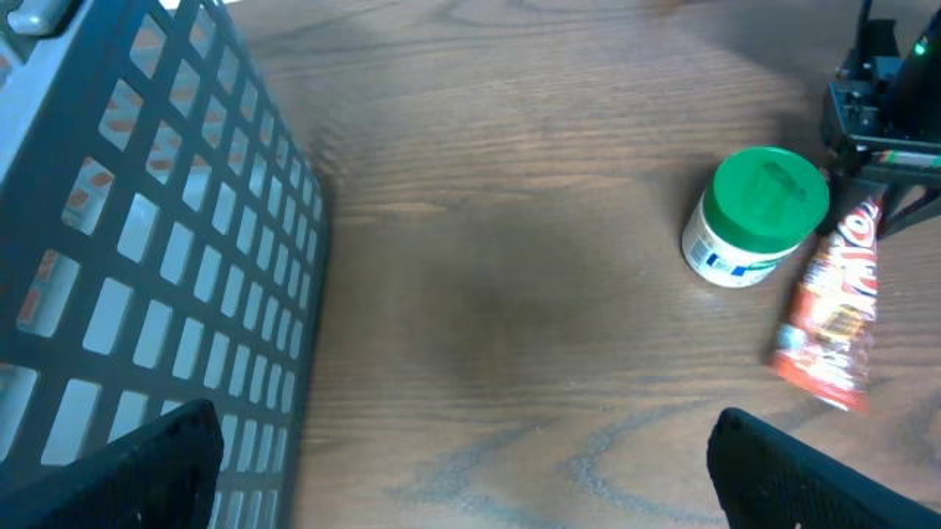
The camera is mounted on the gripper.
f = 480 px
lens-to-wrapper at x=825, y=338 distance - 13.0in
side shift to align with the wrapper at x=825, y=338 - Right 9.6in
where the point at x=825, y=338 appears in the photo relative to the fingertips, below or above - Above
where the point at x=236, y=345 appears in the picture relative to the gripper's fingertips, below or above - Above
